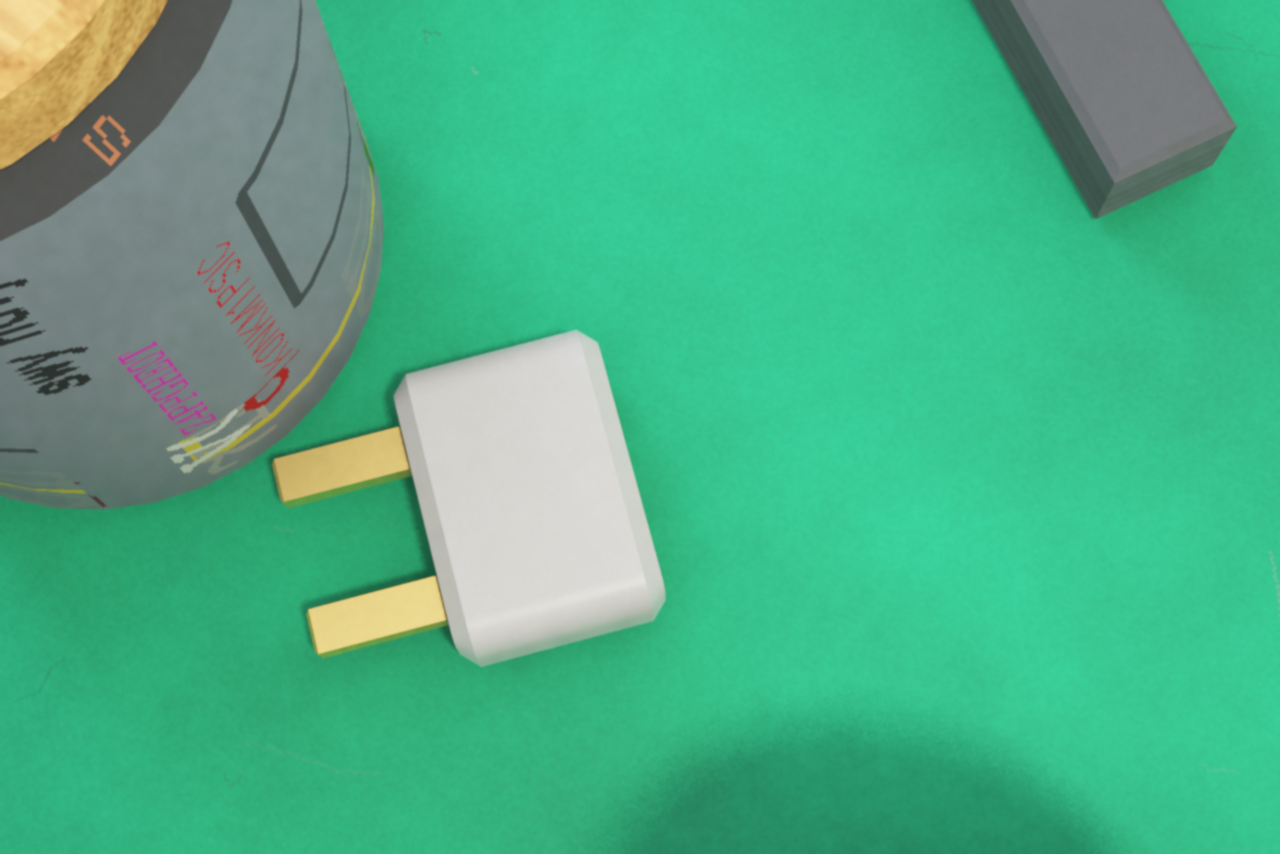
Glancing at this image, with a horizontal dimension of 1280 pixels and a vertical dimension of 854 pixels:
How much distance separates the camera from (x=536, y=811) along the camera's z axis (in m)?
0.295

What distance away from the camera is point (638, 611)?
289 millimetres

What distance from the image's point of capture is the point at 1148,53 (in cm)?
30.5

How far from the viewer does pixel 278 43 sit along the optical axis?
0.233m

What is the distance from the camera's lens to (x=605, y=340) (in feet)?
1.027

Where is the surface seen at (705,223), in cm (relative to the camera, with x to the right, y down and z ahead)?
(1.0, -3.0, 31.7)

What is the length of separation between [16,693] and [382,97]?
102mm

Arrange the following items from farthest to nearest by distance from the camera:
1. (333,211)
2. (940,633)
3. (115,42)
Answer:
(940,633)
(333,211)
(115,42)

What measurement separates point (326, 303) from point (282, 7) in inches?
2.33

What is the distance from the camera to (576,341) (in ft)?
0.974

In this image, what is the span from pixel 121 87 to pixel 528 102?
0.399 feet

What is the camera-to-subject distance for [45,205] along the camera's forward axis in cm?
20.7

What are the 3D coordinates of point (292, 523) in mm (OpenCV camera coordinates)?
(-50, 14, 307)

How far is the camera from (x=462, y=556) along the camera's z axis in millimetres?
289

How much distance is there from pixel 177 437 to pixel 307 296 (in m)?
0.025

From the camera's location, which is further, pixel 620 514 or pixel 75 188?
pixel 620 514

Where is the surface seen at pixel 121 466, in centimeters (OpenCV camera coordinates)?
(-6.8, 0.5, 28.2)

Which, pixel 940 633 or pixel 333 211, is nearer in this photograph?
pixel 333 211

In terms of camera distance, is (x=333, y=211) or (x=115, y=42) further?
(x=333, y=211)

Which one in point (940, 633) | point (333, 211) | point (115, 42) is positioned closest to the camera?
point (115, 42)

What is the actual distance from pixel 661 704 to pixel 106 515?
84 mm

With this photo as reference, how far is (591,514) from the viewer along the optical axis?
290mm

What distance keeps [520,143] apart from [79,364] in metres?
0.097
